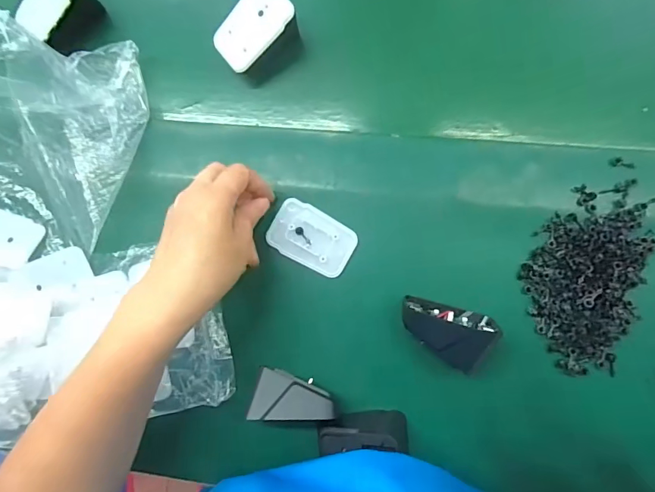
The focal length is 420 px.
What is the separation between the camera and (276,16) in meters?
0.337

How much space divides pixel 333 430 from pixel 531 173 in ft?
0.830

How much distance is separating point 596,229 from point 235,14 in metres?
0.333

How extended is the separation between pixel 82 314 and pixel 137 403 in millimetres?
102

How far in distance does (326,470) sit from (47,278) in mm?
280

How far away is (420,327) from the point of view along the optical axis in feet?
0.988

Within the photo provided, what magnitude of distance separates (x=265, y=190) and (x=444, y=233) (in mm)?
148

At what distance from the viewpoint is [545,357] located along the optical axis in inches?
12.74

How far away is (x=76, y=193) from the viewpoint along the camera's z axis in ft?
1.189

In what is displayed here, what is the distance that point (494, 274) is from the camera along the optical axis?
33.1cm

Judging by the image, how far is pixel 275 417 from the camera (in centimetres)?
29.9

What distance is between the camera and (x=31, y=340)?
331 millimetres

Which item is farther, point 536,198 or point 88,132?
point 88,132

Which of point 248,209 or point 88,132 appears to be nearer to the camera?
point 248,209

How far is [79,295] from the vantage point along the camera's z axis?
351mm

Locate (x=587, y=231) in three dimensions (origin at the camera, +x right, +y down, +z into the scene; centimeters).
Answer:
(19.9, -1.1, 32.0)

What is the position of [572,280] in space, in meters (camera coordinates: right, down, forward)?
(0.186, 0.026, 0.319)

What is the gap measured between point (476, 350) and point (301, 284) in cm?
14.3

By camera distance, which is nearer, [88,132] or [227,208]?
[227,208]

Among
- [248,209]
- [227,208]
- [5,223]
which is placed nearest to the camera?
[227,208]

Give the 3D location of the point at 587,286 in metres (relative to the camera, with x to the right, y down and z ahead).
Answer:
(0.197, 0.031, 0.317)

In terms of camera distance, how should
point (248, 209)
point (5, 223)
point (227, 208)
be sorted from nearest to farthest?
point (227, 208) < point (248, 209) < point (5, 223)

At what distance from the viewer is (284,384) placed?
0.306 meters
